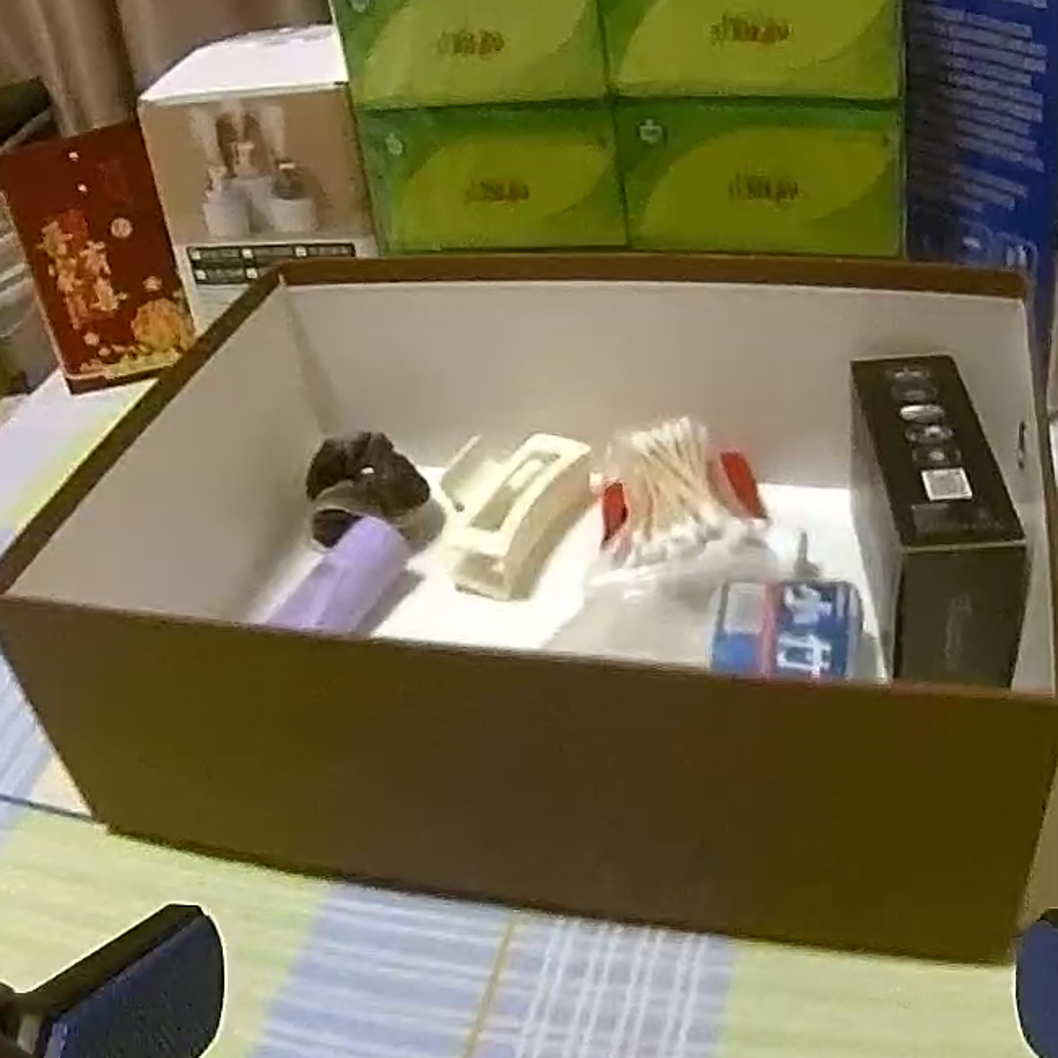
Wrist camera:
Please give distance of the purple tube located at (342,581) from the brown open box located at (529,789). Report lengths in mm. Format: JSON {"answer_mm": 179}
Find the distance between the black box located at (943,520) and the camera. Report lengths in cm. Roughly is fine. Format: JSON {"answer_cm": 39}
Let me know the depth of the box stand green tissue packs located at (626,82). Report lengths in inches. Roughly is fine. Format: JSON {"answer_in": 20}
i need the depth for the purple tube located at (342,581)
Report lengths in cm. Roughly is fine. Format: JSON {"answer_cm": 48}
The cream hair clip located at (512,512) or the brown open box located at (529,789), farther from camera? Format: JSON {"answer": "cream hair clip"}
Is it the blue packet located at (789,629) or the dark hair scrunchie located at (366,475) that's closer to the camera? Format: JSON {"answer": "blue packet"}
